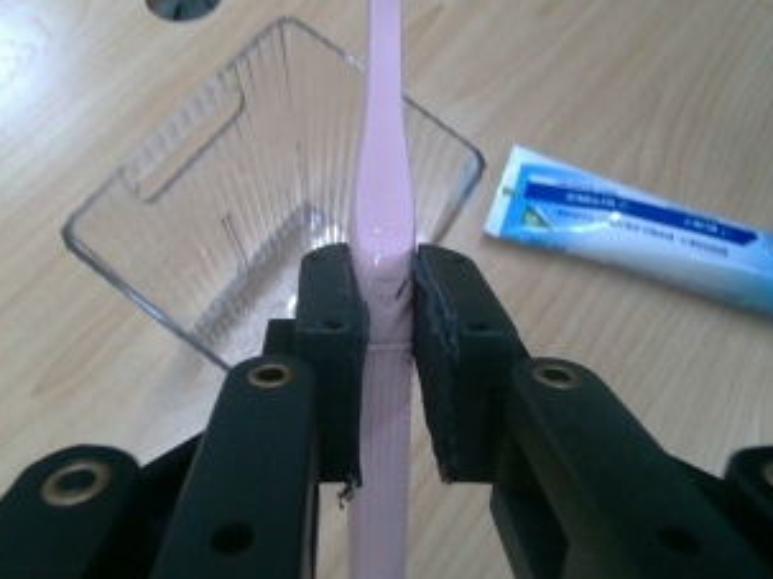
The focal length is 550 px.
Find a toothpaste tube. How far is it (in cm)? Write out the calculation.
Position in the image: (562, 210)
Edges: (683, 286), (706, 216)
Apparent span = sqrt((706 - 683)**2 + (286 - 216)**2) = 74 px
Real span ~ 3.5 cm
Depth = focal length * real span / apparent span = 550 * 3.5 / 74 = 26.0 cm
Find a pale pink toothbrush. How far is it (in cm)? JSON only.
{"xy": [381, 218], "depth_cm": 11.4}
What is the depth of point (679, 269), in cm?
26.6
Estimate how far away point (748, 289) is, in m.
0.262
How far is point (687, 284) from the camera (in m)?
0.272
